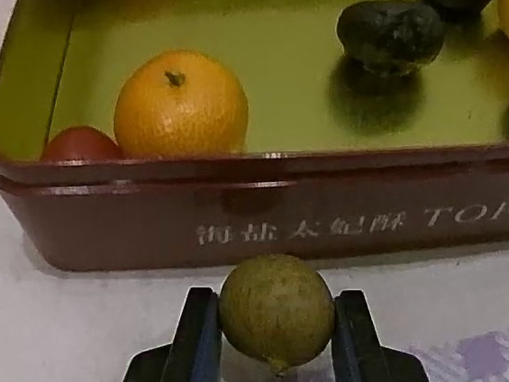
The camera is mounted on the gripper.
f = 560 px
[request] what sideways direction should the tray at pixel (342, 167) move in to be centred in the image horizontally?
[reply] left
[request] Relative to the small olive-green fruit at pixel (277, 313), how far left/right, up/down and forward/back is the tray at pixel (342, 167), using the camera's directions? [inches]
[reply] 0.6 to the right; 1.2 up; 0.6 forward
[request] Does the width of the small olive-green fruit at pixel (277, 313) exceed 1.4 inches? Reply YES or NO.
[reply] NO.
